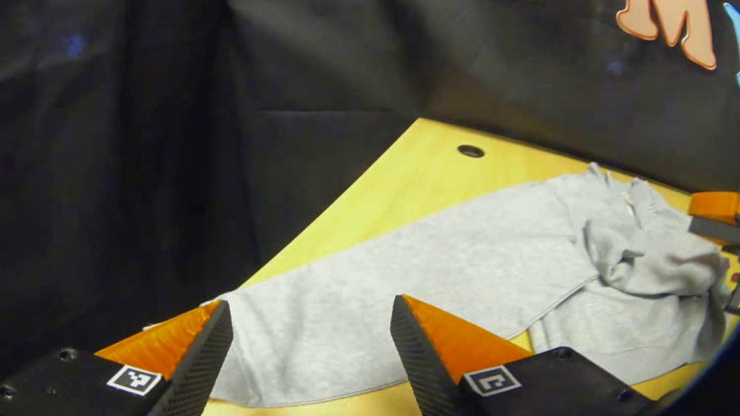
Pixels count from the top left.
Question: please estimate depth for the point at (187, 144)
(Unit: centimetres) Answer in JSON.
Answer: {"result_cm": 48.6}

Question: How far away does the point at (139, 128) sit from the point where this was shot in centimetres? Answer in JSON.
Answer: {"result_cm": 36.1}

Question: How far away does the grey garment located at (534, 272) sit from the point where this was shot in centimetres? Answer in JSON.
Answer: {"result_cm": 28.0}

